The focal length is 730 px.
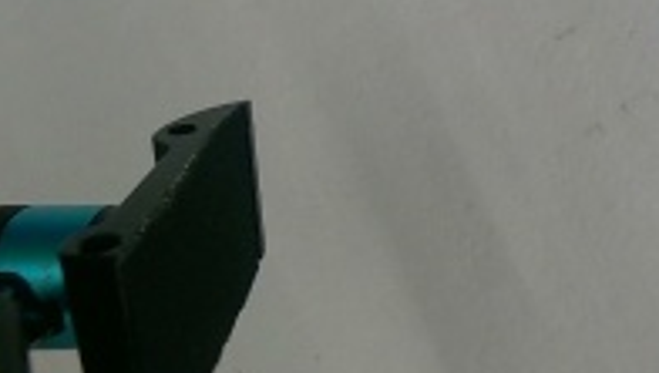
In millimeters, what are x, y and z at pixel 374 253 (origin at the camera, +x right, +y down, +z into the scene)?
(13, 18, 200)

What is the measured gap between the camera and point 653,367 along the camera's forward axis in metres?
0.20

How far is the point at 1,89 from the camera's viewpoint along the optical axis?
20.3cm

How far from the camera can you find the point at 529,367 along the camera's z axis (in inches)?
7.83

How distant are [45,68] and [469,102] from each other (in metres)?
0.11

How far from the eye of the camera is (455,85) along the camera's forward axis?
0.20m

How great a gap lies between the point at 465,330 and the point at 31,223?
13.9cm

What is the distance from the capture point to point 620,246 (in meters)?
0.20

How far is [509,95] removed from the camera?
0.19 metres

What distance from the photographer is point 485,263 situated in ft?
0.65

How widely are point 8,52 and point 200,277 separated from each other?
14.2 centimetres

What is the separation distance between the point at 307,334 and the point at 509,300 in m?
0.06

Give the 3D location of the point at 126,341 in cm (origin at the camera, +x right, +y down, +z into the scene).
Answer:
(-1.8, 1.4, 7.1)

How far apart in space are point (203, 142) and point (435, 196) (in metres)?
0.12

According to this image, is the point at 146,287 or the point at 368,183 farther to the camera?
the point at 368,183

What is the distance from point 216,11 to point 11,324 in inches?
5.66

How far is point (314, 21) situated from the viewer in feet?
0.65

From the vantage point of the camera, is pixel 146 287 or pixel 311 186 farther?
pixel 311 186

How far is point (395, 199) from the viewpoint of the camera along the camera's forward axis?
198 millimetres

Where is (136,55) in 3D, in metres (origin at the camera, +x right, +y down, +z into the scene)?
(-0.050, -0.035, 0.200)
